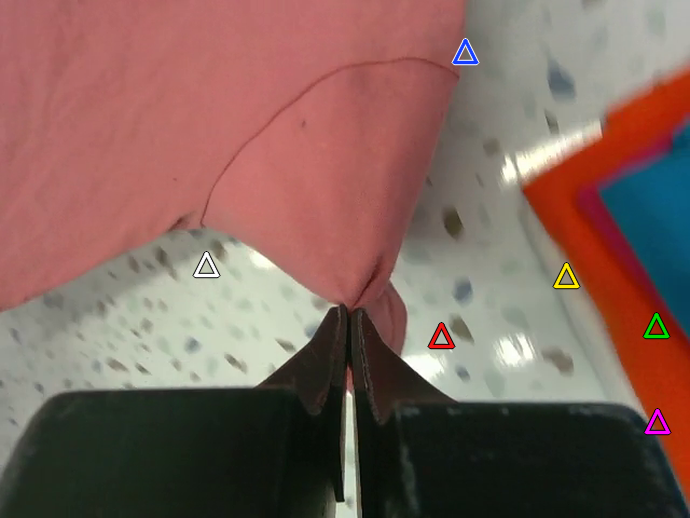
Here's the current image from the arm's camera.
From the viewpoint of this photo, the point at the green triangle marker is 189 mm away.
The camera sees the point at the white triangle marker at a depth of 376 mm.
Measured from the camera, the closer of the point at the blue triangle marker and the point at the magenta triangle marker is the point at the magenta triangle marker.
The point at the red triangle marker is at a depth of 292 mm.
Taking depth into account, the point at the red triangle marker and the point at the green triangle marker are 130 mm apart.
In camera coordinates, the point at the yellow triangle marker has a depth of 235 mm.
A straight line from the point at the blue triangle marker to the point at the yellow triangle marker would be 152 mm long.
